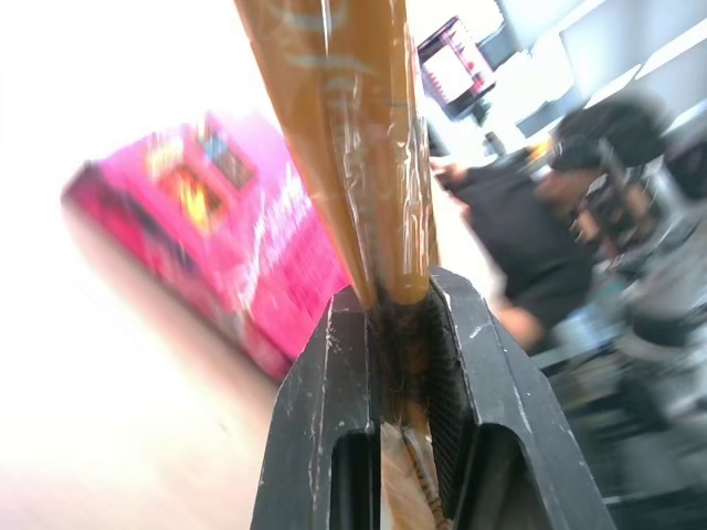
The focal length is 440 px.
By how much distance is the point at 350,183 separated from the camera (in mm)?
61

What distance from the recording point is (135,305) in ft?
0.643

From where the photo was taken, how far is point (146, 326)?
0.638ft

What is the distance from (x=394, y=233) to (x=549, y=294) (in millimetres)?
1010

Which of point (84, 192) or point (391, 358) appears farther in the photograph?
point (84, 192)

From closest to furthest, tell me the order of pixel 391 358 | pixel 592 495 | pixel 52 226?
pixel 592 495 < pixel 391 358 < pixel 52 226

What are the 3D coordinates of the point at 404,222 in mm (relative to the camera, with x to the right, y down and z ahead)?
(8, -7, 65)

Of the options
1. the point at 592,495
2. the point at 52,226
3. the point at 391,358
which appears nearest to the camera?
the point at 592,495

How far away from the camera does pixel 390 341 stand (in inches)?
2.99

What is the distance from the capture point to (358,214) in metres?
0.062

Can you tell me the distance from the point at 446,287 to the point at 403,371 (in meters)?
0.017

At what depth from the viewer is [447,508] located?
0.067 m

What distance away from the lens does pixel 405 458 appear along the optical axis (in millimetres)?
90

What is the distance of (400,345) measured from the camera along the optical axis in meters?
0.076

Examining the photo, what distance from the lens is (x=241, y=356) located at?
22.3cm

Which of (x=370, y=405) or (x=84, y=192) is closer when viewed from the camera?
(x=370, y=405)

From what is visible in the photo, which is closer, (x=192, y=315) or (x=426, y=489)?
(x=426, y=489)

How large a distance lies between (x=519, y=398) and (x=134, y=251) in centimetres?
19.9

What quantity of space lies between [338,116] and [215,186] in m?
0.203

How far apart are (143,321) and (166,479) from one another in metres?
0.068

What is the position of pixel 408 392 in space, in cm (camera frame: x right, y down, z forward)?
(1.0, 2.4, 8.2)

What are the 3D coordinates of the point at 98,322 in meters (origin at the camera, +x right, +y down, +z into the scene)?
(-0.106, 0.024, 0.180)

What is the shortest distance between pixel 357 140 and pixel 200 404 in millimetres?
169
